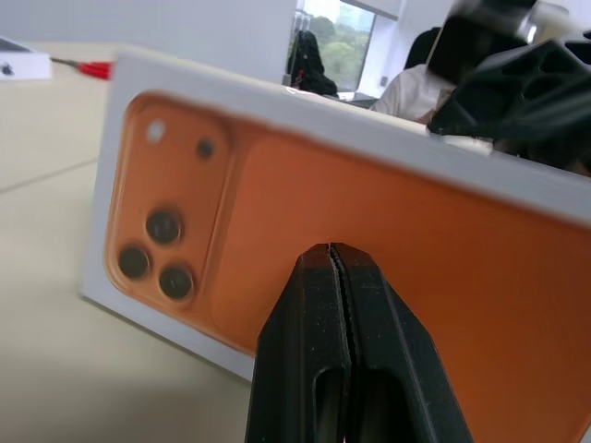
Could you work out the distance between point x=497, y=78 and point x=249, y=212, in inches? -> 3.2
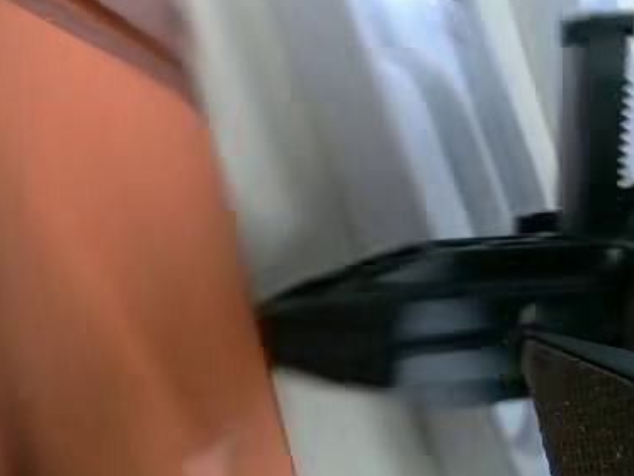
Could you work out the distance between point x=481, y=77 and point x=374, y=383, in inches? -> 6.0
